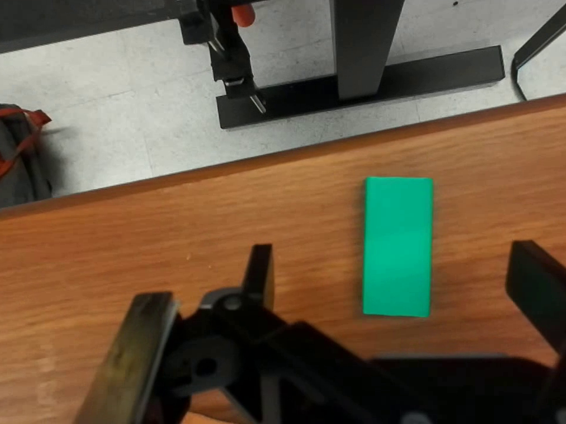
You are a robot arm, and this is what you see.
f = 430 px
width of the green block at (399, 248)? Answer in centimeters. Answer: 3.1 centimeters
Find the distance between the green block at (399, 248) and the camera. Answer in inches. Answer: 7.9 inches
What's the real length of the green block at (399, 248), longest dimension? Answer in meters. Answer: 0.065 meters
